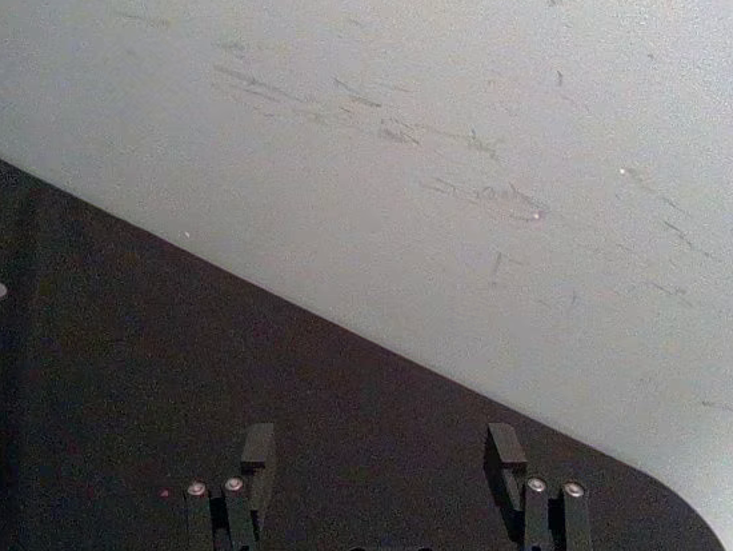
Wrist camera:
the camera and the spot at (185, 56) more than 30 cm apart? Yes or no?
Yes.
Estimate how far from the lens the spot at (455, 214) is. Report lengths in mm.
400 mm.
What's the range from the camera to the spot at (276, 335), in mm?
406 mm.
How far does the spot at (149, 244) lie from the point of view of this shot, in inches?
17.6 in.
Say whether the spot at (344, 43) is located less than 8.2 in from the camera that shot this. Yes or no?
No.
